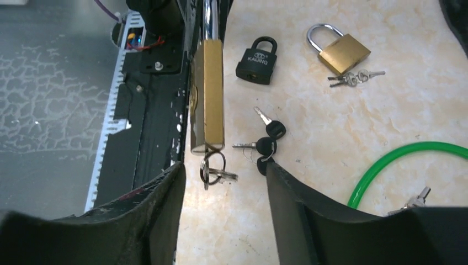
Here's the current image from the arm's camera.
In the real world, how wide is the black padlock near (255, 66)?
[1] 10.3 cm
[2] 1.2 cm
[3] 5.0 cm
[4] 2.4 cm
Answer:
[3]
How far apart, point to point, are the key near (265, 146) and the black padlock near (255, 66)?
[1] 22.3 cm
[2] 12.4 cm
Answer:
[2]
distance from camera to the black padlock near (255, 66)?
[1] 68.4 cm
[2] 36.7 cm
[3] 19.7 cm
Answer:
[2]
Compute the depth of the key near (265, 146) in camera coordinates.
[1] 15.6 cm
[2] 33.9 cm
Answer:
[2]
